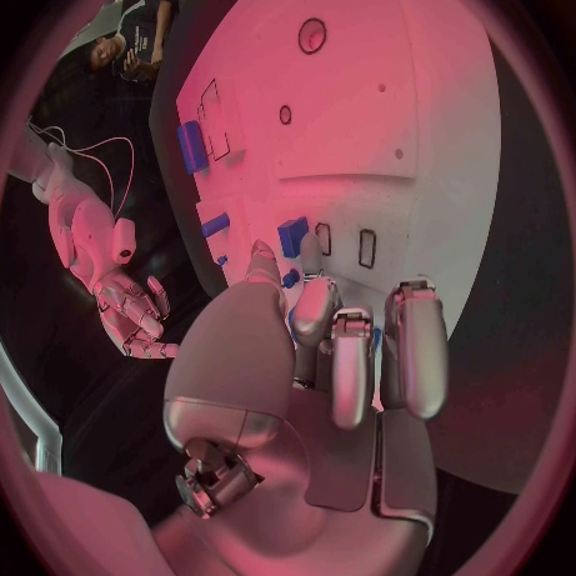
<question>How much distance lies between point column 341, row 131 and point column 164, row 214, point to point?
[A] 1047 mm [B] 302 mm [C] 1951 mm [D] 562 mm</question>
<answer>[A]</answer>
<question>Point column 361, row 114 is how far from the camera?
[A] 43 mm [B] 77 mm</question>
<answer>[B]</answer>
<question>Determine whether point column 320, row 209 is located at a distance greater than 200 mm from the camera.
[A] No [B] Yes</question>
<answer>[A]</answer>
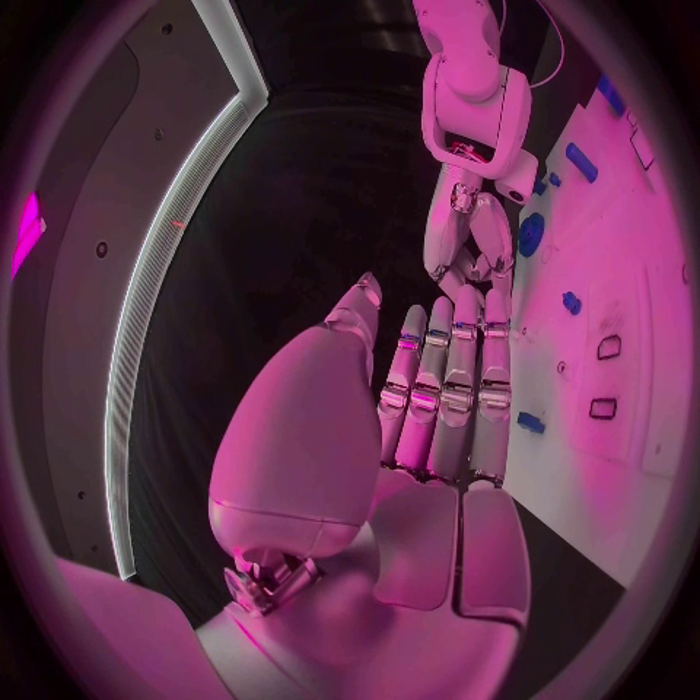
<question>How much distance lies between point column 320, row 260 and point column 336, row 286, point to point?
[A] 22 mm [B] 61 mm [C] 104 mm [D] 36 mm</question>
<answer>[C]</answer>
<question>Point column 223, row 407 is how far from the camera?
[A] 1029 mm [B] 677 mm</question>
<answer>[B]</answer>
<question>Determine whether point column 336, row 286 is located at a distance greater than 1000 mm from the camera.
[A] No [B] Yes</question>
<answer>[A]</answer>
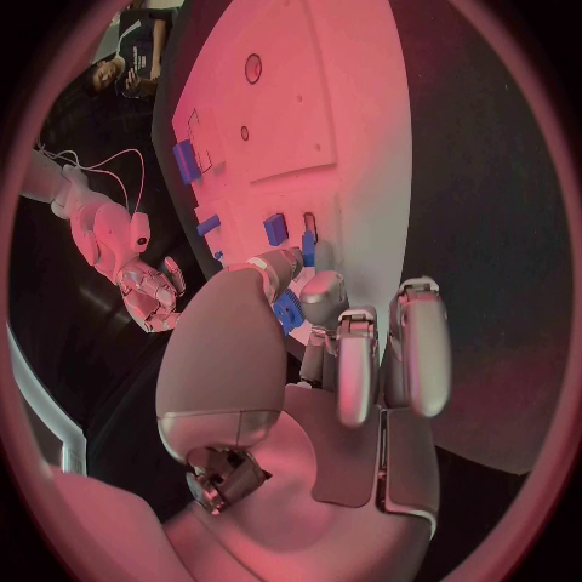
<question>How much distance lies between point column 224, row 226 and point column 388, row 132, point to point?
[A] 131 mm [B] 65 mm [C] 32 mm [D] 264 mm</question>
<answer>[D]</answer>
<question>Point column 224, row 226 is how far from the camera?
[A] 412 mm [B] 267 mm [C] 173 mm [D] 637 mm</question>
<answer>[B]</answer>
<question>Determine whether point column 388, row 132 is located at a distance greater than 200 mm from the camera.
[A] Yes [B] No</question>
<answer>[B]</answer>
